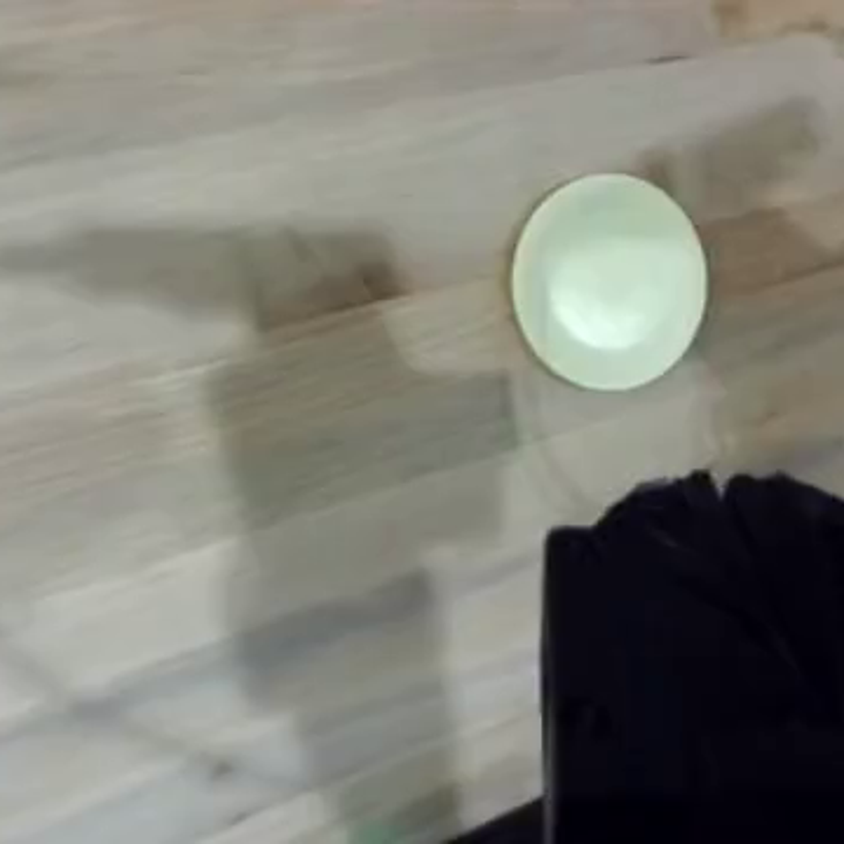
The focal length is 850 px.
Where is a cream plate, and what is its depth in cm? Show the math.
Position in the image: (608, 261)
Edge pixels: (609, 174), (609, 390)
Span in the image = 390 - 174 = 216 px
Real span: about 11.6 cm
Distance = focal length * real span / span in the image = 850 * 11.6 / 216 = 45.6 cm
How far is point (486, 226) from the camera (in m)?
0.442
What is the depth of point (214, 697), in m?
0.416
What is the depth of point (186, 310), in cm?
39.6
